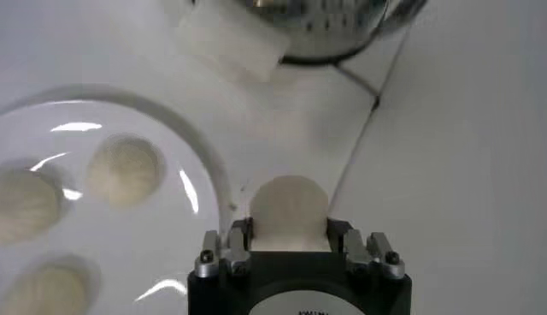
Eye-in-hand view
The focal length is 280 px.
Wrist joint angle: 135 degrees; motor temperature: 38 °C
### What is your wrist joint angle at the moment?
135 degrees

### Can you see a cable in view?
Yes

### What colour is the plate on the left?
The plate is white.

### How much greater is the camera distance to the spot at pixel x=467, y=153 than to the spot at pixel x=132, y=155 in millimetres? Number only.
284

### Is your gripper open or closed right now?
Partly open, around something

### Out of the spot at pixel x=491, y=288 and the spot at pixel x=137, y=72, which one is the farther away?
spot at pixel x=491, y=288

### What's the distance from my viewpoint to the spot at pixel x=146, y=78 in millimetres? Number only.
401

### Can you tell if the plate seen at x=201, y=175 is more than 700 mm away from the camera?
No.

